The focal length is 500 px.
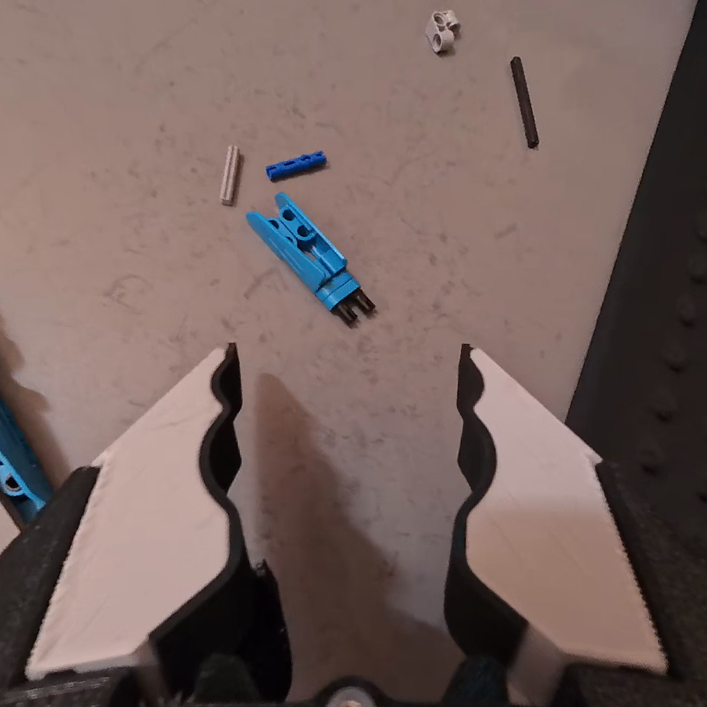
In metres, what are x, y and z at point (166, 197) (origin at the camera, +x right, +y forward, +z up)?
(-0.068, 0.188, 0.055)

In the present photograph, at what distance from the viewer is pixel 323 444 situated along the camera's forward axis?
0.171 m

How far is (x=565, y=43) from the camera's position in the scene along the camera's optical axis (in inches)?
10.37

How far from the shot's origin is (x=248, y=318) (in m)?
0.180

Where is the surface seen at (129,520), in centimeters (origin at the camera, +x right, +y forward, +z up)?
(-3.5, 7.7, -2.7)

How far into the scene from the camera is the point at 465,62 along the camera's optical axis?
0.243m

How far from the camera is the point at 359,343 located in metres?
0.186

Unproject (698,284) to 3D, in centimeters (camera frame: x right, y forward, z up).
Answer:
(14.1, 20.6, 2.7)

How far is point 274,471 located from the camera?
164mm

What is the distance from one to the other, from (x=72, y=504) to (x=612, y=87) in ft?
0.974

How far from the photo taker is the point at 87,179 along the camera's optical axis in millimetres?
183

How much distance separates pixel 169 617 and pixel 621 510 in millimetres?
70

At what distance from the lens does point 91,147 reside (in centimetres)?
18.7

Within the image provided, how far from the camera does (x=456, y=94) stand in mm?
236
